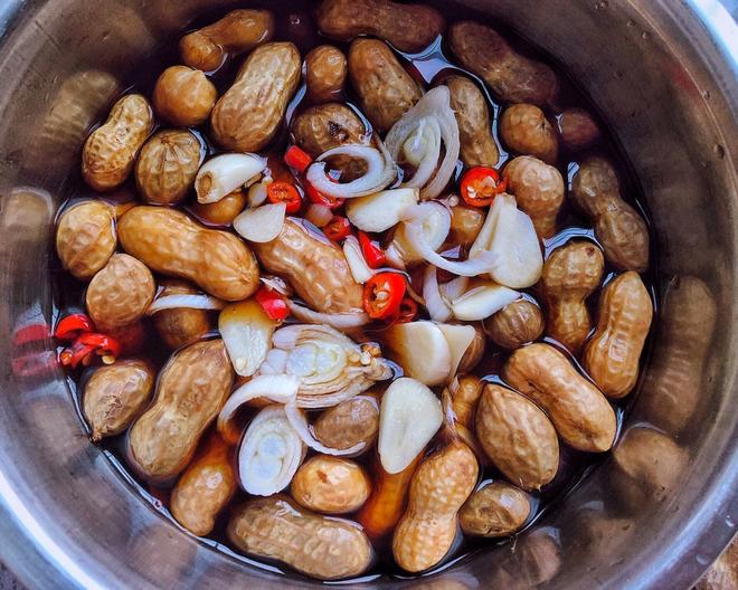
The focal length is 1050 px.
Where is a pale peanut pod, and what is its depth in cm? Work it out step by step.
Location: (300, 539)
Edge pixels: (232, 517), (372, 560)
Apparent size = sqrt((372 - 232)**2 + (560 - 517)**2) = 146 px
Physical size ~ 3.7 cm
Depth = focal length * physical size / apparent size = 1050 * 3.7 / 146 = 26.6 cm
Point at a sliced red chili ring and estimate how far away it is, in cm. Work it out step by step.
Location: (384, 295)
Edge pixels: (371, 317), (396, 273)
Apparent size = sqrt((396 - 371)**2 + (317 - 273)**2) = 51 px
Physical size ~ 1.3 cm
Depth = focal length * physical size / apparent size = 1050 * 1.3 / 51 = 26.8 cm
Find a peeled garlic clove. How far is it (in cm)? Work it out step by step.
Location: (406, 422)
Edge pixels: (391, 473), (418, 381)
Apparent size = sqrt((418 - 391)**2 + (473 - 381)**2) = 96 px
Physical size ~ 2.4 cm
Depth = focal length * physical size / apparent size = 1050 * 2.4 / 96 = 26.2 cm
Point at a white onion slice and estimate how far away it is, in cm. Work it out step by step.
Location: (447, 134)
Edge pixels: (428, 91), (432, 198)
Apparent size = sqrt((432 - 428)**2 + (198 - 91)**2) = 107 px
Physical size ~ 2.8 cm
Depth = focal length * physical size / apparent size = 1050 * 2.8 / 107 = 27.5 cm
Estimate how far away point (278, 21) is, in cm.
28.0
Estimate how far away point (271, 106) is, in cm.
26.8
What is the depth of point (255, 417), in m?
0.27
